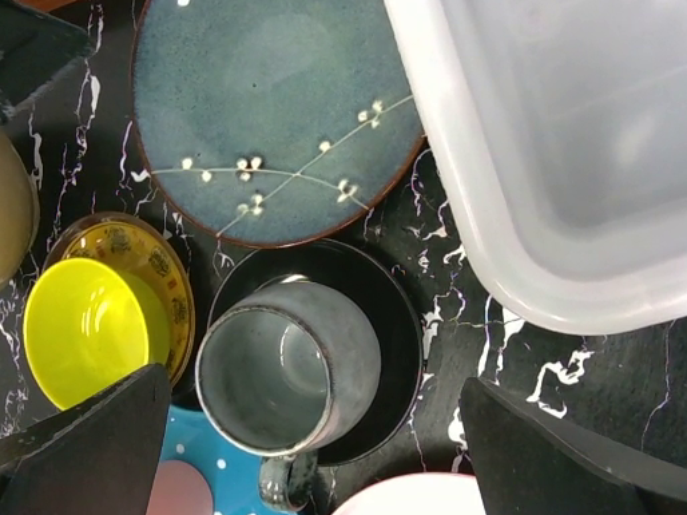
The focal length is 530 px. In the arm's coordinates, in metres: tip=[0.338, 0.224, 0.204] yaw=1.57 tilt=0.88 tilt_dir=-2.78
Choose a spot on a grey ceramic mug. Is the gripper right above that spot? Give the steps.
Grey ceramic mug: at (288, 372)
Spot straight below the gripper: (431, 331)
Gap right in the image ≈ -0.097 m
Gap up in the image ≈ -0.031 m
Image right, in the arm's axes = (cos(yaw), sin(yaw)) = (cos(1.57), sin(1.57)) = (0.001, 1.000)
Image up, in the arm's axes = (-sin(yaw), cos(yaw)) = (-1.000, 0.001)
Move = gap right * image right + gap up * image up = -0.097 * (0.001, 1.000) + (-0.031) * (-1.000, 0.001) = (0.031, -0.097) m
Target = tip + move = (0.338, 0.224) + (0.031, -0.097) = (0.369, 0.127) m
Distance to move = sqrt(0.031^2 + (-0.097)^2) = 0.102 m
Lined up (within 0.02 m)? 0.102 >= 0.02, so no
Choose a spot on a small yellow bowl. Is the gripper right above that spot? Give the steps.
Small yellow bowl: at (98, 325)
Spot straight below the gripper: (431, 331)
Gap right in the image ≈ -0.253 m
Gap up in the image ≈ -0.002 m
Image right, in the arm's axes = (cos(yaw), sin(yaw)) = (cos(1.57), sin(1.57)) = (0.001, 1.000)
Image up, in the arm's axes = (-sin(yaw), cos(yaw)) = (-1.000, 0.001)
Move = gap right * image right + gap up * image up = -0.253 * (0.001, 1.000) + (-0.002) * (-1.000, 0.001) = (0.002, -0.253) m
Target = tip + move = (0.338, 0.224) + (0.002, -0.253) = (0.340, -0.029) m
Distance to move = sqrt(0.002^2 + (-0.253)^2) = 0.253 m
Lined up (within 0.02 m)? 0.253 >= 0.02, so no
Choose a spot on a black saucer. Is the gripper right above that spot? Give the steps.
Black saucer: at (329, 262)
Spot straight below the gripper: (431, 331)
Gap right in the image ≈ -0.060 m
Gap up in the image ≈ 0.042 m
Image right, in the arm's axes = (cos(yaw), sin(yaw)) = (cos(1.57), sin(1.57)) = (0.001, 1.000)
Image up, in the arm's axes = (-sin(yaw), cos(yaw)) = (-1.000, 0.001)
Move = gap right * image right + gap up * image up = -0.060 * (0.001, 1.000) + 0.042 * (-1.000, 0.001) = (-0.042, -0.060) m
Target = tip + move = (0.338, 0.224) + (-0.042, -0.060) = (0.296, 0.164) m
Distance to move = sqrt((-0.042)^2 + (-0.060)^2) = 0.073 m
Lined up (within 0.02 m)? 0.073 >= 0.02, so no
